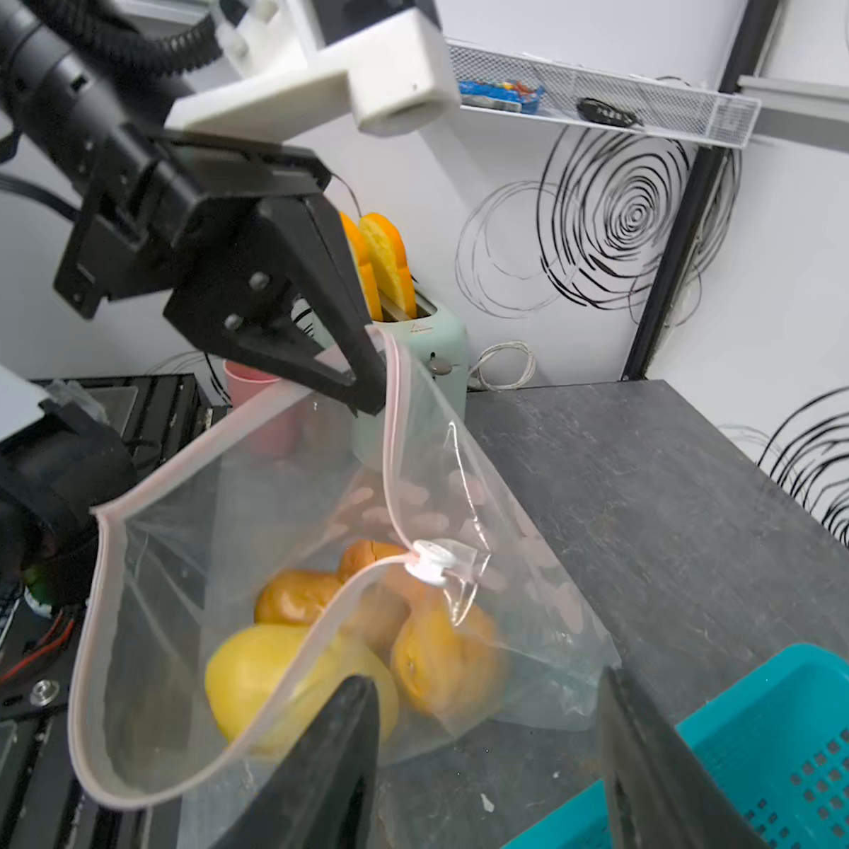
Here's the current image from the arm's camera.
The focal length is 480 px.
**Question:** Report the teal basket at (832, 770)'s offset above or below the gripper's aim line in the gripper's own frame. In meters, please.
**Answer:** Down 0.26 meters.

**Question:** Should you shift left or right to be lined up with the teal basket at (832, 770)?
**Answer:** Right.

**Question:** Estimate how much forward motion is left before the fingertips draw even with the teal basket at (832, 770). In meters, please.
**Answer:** 0.13 meters.

